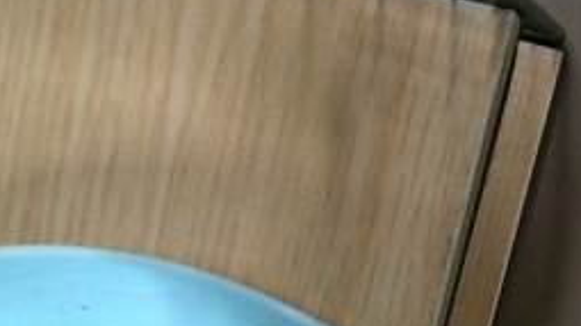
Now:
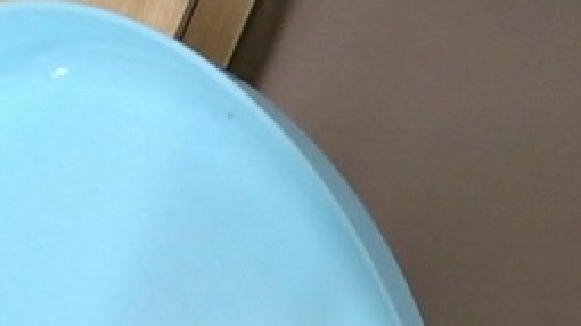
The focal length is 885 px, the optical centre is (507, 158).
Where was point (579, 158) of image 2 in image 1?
out of view
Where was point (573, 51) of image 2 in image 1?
out of view
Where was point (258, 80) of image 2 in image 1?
out of view
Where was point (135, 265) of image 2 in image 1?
out of view
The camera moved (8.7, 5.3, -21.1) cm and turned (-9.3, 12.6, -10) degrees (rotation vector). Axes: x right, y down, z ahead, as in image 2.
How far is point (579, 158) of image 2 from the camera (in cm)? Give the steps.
In image 1: out of view, so can't triangulate
Depth by eye ≈ 55.2 cm
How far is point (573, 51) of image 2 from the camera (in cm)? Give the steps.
In image 1: out of view, so can't triangulate
Depth by eye ≈ 53.5 cm
